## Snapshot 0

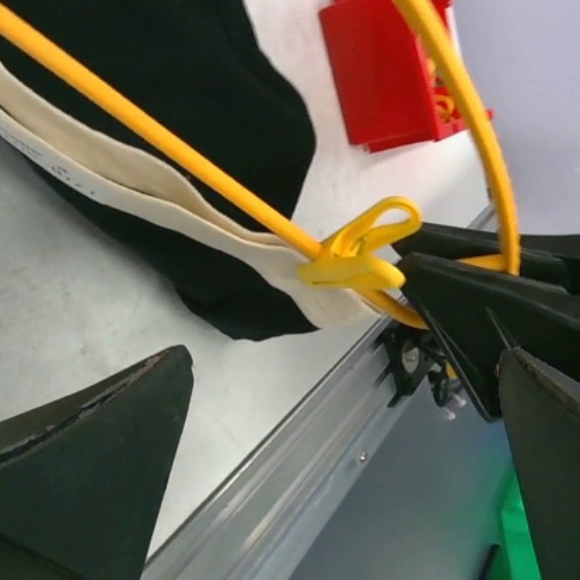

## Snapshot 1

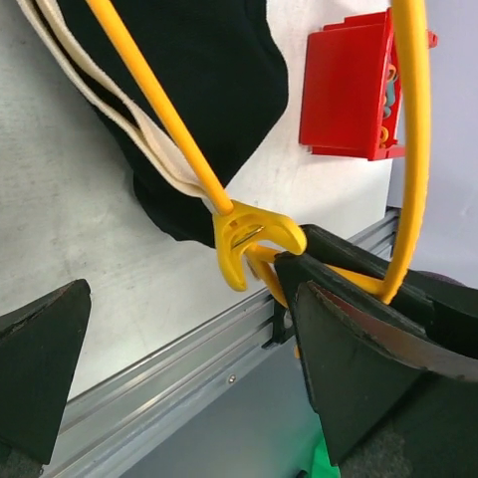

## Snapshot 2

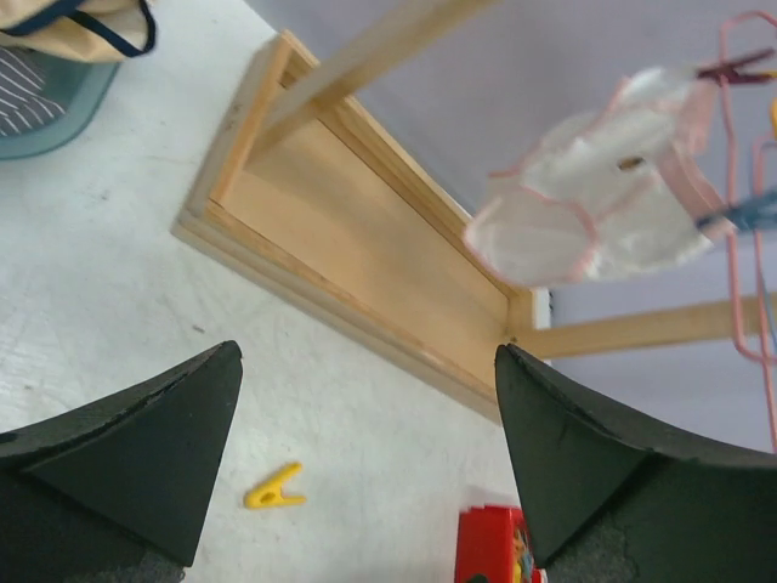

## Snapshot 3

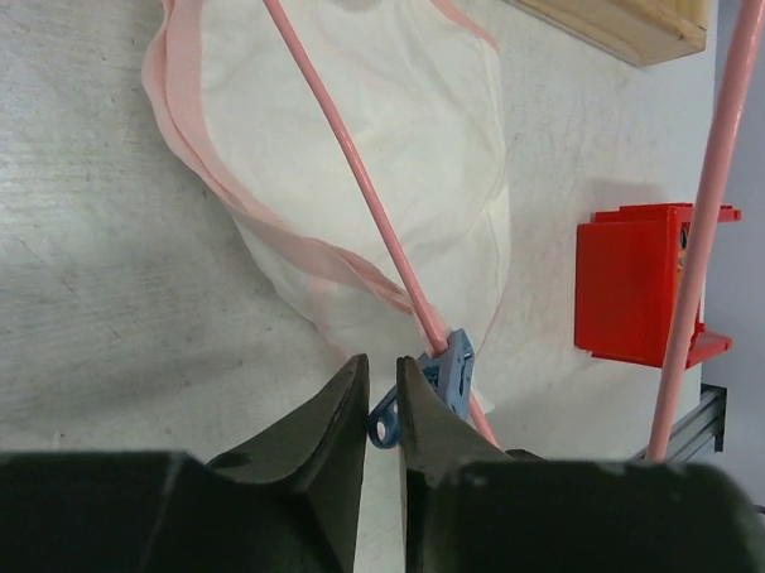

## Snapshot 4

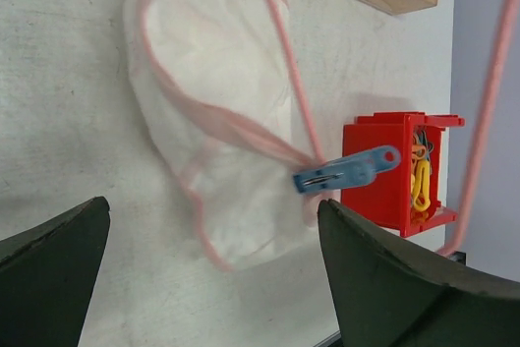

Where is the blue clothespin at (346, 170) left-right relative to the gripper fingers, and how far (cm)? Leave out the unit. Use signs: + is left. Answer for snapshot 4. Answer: -6.2
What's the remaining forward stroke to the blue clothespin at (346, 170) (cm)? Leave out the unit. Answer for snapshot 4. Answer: 3.5
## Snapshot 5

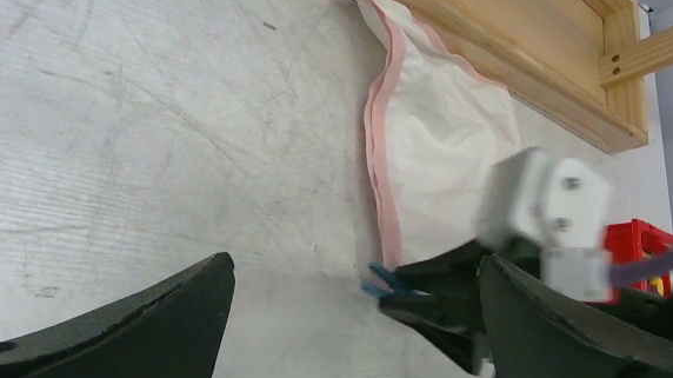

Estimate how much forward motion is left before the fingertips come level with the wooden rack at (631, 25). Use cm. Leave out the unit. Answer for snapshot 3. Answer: 29.7
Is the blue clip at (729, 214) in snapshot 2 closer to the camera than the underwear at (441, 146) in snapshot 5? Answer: yes
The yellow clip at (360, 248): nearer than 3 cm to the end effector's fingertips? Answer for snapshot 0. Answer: no
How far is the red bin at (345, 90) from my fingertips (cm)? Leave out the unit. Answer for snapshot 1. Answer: 27.6
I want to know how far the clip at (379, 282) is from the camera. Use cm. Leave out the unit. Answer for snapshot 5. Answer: 36.6
